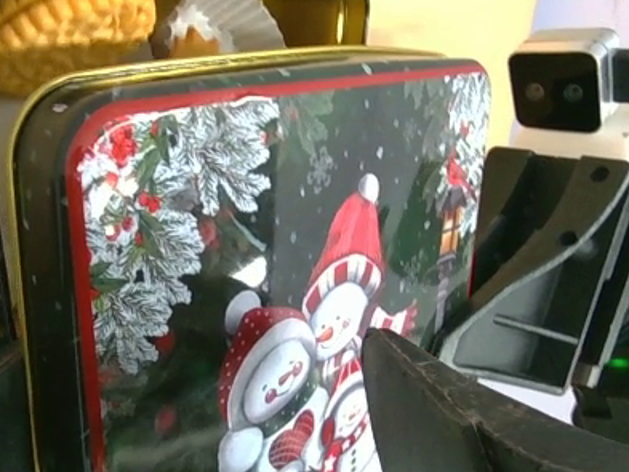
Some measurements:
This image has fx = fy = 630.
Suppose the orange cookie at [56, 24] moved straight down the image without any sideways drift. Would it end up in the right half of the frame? no
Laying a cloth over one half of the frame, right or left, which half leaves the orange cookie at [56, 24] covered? left
